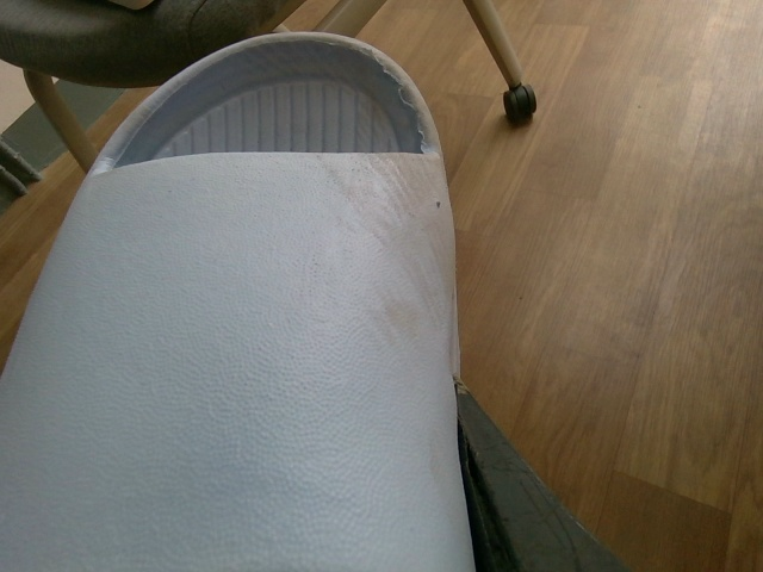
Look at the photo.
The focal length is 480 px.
What gripper opening do I need for the black caster wheel at (520, 104)? Answer in inches. Just the number.
Answer:
1.9
